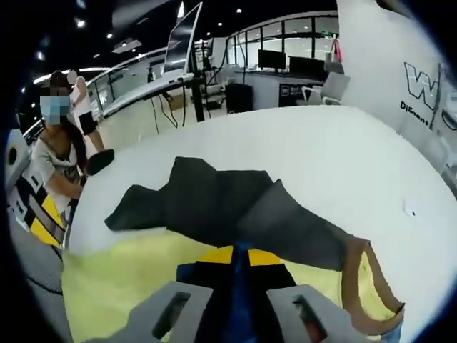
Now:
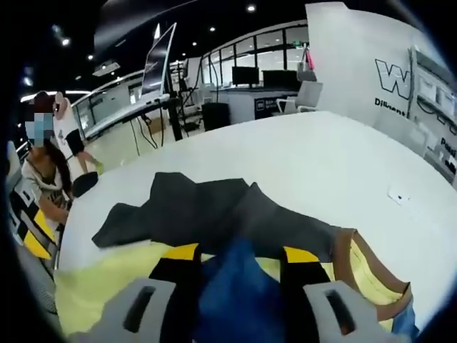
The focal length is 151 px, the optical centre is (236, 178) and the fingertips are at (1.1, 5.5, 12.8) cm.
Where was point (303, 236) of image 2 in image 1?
[319, 241]
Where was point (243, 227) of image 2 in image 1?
[263, 224]
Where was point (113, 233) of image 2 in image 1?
[127, 216]
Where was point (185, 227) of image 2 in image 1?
[203, 217]
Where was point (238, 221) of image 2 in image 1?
[258, 216]
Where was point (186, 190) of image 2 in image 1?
[207, 178]
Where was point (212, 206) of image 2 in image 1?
[233, 197]
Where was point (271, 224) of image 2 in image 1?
[291, 224]
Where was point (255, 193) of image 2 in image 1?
[279, 190]
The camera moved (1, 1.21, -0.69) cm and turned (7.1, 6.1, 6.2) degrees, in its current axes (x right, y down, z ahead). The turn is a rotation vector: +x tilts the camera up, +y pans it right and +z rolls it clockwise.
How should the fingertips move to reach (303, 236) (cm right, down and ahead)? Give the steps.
Same point in image 1: (319, 241)
Lens distortion: too large to triangulate
Depth ≈ 13.6 cm
Right of the camera ≈ 6.9 cm
Down from the camera ≈ 5.9 cm
From the fingertips = (right, down, depth) - fingertips = (6.9, 5.9, 13.6) - (1.1, 5.5, 12.8) = (5.8, 0.4, 0.8) cm
Between the fingers? no
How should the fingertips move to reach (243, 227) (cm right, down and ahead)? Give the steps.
Same point in image 1: (263, 224)
Lens distortion: small
With the camera's turn undone = (263, 224) rotated by (-7.1, -6.1, -6.2) degrees = (253, 242)
Disparity in y = 242 - 227 = 15 px
Pixels from centre = 242 - 178 = 64 px
Depth = (focal length * move down - pixels from centre * move ahead) / disparity = (151 * 1.21 - 64 * (-0.69)) / 15 = (182.71 - (-44.16)) / 15 = 226.87 / 15 = 15.1 cm
Right of the camera ≈ 0.7 cm
Down from the camera ≈ 5.1 cm
From the fingertips = (right, down, depth) - fingertips = (0.7, 5.1, 15.1) - (1.1, 5.5, 12.8) = (-0.4, -0.4, 2.3) cm
Between the fingers? no
